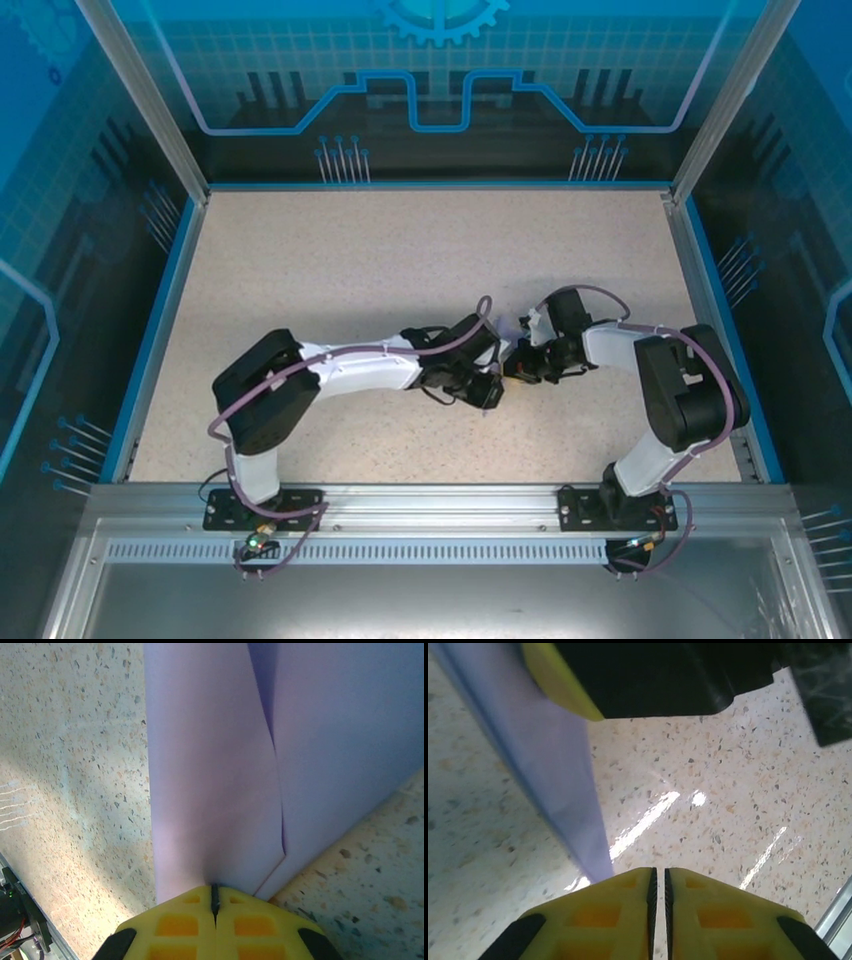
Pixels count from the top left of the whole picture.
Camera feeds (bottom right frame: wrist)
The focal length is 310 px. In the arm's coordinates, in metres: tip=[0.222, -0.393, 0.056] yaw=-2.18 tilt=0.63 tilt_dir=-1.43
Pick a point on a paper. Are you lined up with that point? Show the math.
Paper: at (538, 737)
Going straight down, the gripper lands at: (613, 843)
Error right in the image ≈ -0.029 m
Error up in the image ≈ 0.045 m
Image right, in the arm's axes = (cos(yaw), sin(yaw)) = (cos(-2.18), sin(-2.18)) = (-0.572, -0.820)
Image up, in the arm's axes = (-sin(yaw), cos(yaw)) = (0.820, -0.572)
Move = error right × image right + error up × image up = -0.029 × (-0.572, -0.820) + 0.045 × (0.820, -0.572) = (0.053, -0.002) m
Target = tip + move = (0.222, -0.393) + (0.053, -0.002) = (0.275, -0.395) m
Distance to move = √(0.053² + (-0.002)²) = 0.053 m
Lined up (within 0.02 m)? 0.053 ≥ 0.02, so no
